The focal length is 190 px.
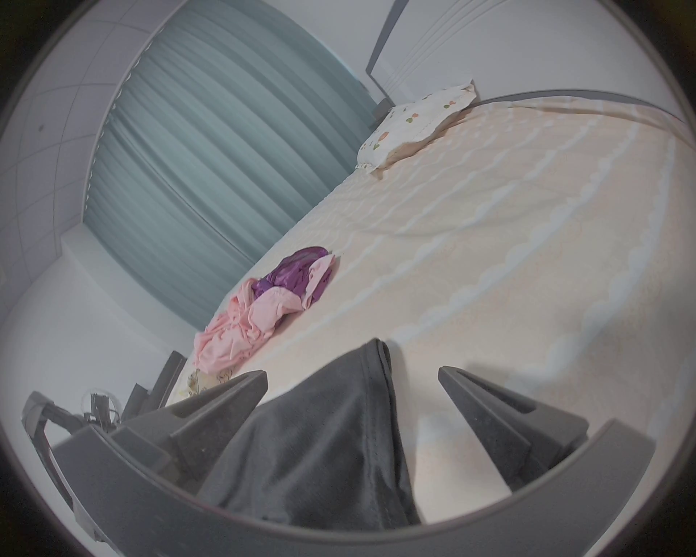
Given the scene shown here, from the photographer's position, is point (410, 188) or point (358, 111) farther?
point (358, 111)

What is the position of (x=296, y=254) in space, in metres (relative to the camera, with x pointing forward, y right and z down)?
(0.355, -0.099, -0.049)

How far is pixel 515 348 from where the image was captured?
84 mm

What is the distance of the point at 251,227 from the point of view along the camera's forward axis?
1.534 m

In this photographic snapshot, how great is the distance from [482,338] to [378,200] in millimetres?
358

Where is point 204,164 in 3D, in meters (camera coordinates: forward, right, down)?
(1.171, -1.186, -0.950)

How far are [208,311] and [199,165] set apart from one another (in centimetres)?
172.1

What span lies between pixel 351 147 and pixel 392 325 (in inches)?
59.43

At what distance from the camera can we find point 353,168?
4.408ft

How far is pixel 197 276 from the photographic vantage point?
1.769m

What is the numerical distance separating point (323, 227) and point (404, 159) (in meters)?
0.323

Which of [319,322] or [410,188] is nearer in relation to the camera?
[319,322]

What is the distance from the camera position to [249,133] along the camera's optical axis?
1104 mm

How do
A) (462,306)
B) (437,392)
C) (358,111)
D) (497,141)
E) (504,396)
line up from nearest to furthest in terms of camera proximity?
(504,396) < (437,392) < (462,306) < (497,141) < (358,111)

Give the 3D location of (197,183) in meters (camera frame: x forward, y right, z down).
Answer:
(1.246, -1.297, -0.831)

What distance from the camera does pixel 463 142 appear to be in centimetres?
31.0

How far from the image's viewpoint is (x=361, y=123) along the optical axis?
1154 millimetres

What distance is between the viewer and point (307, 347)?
0.228 metres

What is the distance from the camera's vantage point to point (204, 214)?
1410 millimetres

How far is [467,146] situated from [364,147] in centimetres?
67.4

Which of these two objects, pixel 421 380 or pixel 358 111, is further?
pixel 358 111

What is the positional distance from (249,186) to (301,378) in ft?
5.312

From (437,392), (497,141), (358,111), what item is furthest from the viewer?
(358,111)
